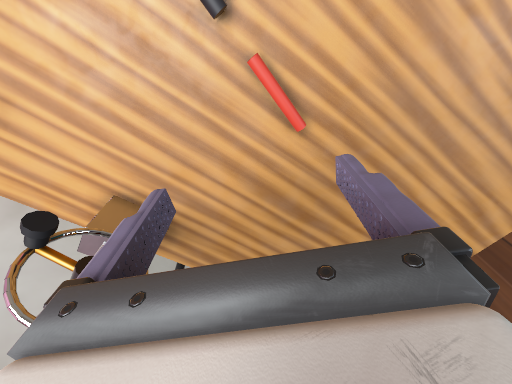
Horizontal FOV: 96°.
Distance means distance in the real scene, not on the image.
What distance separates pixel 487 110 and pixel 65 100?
63.7 cm

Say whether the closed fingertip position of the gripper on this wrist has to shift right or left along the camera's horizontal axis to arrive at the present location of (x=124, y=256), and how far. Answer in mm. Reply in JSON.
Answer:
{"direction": "left", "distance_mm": 55}

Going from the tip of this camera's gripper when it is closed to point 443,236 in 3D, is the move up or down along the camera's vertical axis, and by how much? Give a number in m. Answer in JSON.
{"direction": "down", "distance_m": 0.018}

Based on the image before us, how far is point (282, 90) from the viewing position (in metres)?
0.322

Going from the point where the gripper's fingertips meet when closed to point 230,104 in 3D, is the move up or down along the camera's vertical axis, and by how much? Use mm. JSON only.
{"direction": "up", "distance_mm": 126}

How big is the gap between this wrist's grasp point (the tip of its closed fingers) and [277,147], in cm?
24.2

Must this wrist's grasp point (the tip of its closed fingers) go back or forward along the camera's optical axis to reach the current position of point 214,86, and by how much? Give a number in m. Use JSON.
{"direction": "forward", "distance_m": 0.176}

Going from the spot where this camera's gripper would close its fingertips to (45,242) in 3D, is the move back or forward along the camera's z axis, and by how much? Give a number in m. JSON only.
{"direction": "forward", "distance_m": 0.068}

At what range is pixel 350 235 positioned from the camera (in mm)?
492

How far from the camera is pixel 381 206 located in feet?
0.309

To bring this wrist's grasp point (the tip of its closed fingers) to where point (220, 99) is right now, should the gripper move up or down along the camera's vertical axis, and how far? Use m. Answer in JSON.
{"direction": "up", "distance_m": 0.132}

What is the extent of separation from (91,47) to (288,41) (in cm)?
25.7

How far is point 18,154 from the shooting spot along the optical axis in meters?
0.373

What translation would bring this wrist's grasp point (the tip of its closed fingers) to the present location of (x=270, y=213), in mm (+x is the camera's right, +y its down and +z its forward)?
(32, 47, 301)

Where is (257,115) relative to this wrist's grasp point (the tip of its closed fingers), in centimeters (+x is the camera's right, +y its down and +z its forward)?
(0.6, -11.3, 20.0)

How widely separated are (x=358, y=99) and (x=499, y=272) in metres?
1.308

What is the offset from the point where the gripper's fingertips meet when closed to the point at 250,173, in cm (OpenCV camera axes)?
(-0.6, -2.8, 25.2)

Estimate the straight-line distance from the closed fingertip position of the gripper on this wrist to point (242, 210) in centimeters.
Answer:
29.8

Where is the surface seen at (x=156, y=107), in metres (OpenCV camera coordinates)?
(-0.148, -0.125, 0.342)

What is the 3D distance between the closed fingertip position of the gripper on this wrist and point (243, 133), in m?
0.232
